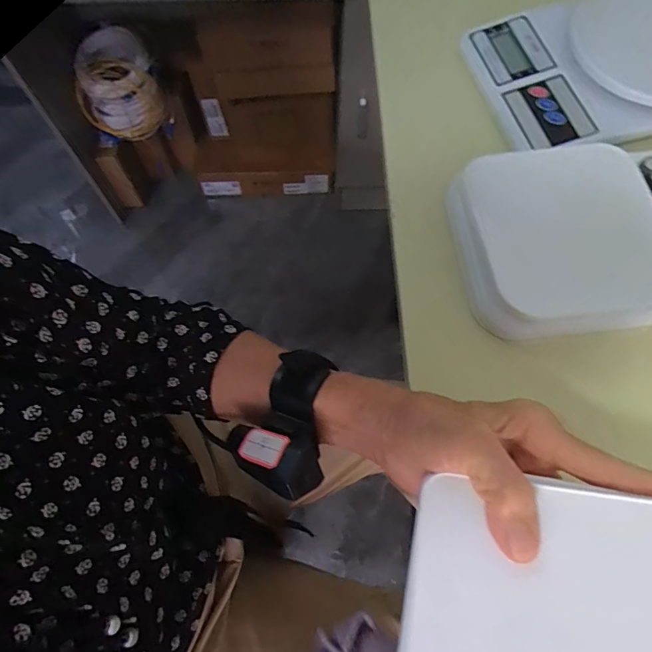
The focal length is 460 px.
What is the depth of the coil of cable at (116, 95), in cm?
113.9
